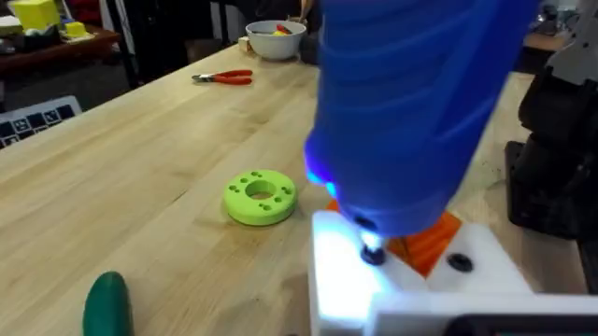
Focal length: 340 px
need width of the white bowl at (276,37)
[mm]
123 mm

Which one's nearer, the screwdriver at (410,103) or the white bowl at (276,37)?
the screwdriver

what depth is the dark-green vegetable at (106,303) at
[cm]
28.1 cm

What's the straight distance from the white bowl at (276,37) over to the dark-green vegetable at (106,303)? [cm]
67.9 cm

